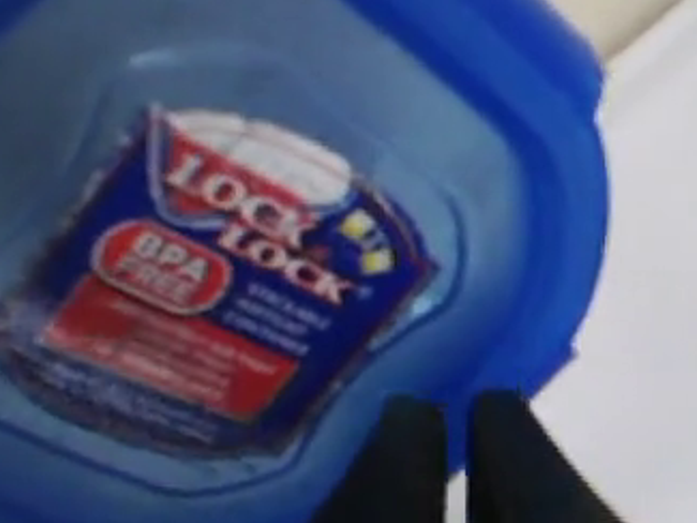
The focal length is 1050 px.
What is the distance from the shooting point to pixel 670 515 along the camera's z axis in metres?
0.311

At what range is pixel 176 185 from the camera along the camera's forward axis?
109mm

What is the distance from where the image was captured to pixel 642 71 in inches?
11.85

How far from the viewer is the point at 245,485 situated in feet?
0.417

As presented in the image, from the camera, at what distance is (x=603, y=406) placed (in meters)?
0.306

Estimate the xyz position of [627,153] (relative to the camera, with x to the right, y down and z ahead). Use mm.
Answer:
(81, -32, 304)

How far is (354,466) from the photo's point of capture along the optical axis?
99 millimetres

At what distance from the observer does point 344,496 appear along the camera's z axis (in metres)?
0.092

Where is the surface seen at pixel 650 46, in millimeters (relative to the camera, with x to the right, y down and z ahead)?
(87, -62, 300)

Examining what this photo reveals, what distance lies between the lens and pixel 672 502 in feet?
1.020

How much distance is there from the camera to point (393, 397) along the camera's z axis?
125 mm
